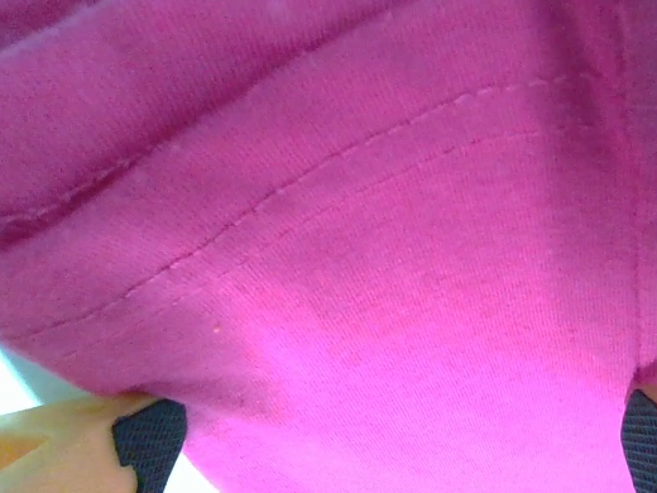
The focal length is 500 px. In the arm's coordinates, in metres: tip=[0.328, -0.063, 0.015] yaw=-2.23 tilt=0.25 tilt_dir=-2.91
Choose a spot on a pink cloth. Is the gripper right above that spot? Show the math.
Pink cloth: at (377, 188)
Spot straight below the gripper: (393, 390)
Error right in the image ≈ -0.002 m
Error up in the image ≈ 0.044 m
Image right, in the arm's axes = (cos(yaw), sin(yaw)) = (cos(-2.23), sin(-2.23)) = (-0.612, -0.790)
Image up, in the arm's axes = (-sin(yaw), cos(yaw)) = (0.790, -0.612)
Move = error right × image right + error up × image up = -0.002 × (-0.612, -0.790) + 0.044 × (0.790, -0.612) = (0.036, -0.025) m
Target = tip + move = (0.328, -0.063) + (0.036, -0.025) = (0.364, -0.088) m
Length of the move = √(0.036² + (-0.025)²) = 0.044 m
Lined up (within 0.02 m)? 0.044 ≥ 0.02, so no
